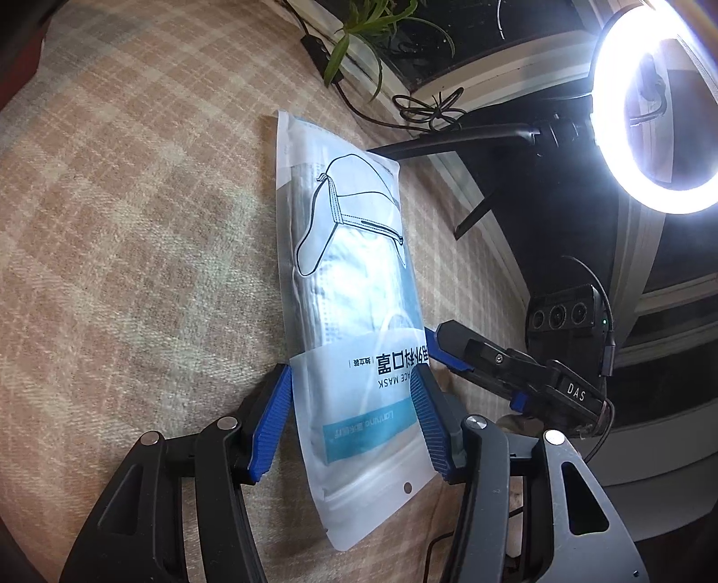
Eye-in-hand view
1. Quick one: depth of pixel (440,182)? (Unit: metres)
0.341 metres
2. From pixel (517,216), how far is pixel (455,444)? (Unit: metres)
0.535 metres
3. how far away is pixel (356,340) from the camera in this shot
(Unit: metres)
0.132 metres
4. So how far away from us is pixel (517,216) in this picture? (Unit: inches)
18.4 inches
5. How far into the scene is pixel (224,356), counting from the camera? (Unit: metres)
0.104 metres
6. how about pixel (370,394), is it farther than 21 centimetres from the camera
No
